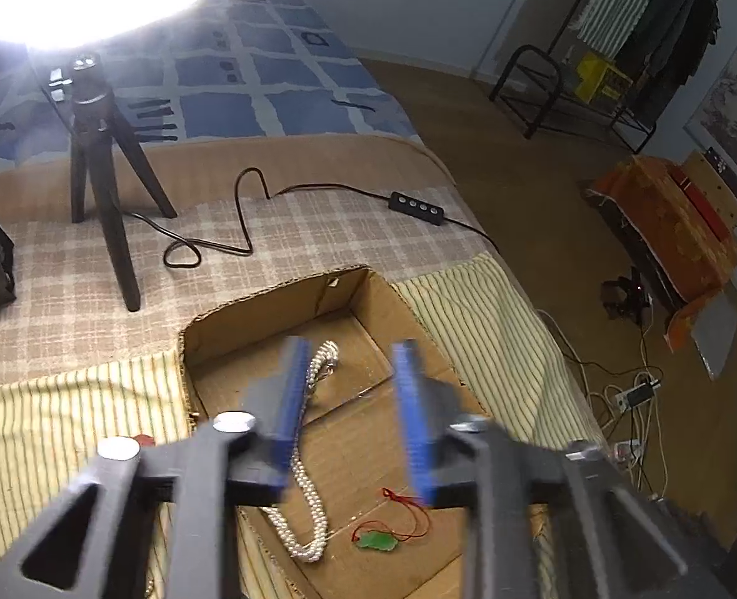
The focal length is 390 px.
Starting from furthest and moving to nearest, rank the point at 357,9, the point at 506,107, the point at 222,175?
the point at 506,107 → the point at 357,9 → the point at 222,175

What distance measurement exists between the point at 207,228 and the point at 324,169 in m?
0.173

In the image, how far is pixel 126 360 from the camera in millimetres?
252

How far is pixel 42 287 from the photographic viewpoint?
0.252 metres

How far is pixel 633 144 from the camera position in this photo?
2.388 metres

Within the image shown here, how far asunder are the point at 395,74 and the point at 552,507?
69.85 inches

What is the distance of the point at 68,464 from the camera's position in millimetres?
197

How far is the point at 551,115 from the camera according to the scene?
6.314 ft

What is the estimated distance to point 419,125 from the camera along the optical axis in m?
1.294

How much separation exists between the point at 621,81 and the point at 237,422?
7.861 feet

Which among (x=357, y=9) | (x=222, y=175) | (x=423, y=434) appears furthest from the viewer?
(x=357, y=9)

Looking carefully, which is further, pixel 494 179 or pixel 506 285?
pixel 494 179

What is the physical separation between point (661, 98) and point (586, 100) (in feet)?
2.261

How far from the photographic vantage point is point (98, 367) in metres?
0.239

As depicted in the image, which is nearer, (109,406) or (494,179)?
(109,406)

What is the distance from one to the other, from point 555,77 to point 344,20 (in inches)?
43.23

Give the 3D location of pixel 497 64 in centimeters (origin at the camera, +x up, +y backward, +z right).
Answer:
(129.0, -178.8, 74.9)

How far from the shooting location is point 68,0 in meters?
0.106

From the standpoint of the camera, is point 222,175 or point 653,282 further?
point 653,282

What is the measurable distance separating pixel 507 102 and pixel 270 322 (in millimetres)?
1927

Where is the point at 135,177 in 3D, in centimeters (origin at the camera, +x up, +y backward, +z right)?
(12.6, -34.9, -25.4)

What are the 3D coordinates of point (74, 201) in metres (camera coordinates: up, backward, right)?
(0.083, -0.274, -0.274)

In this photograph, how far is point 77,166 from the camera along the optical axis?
23.7 centimetres
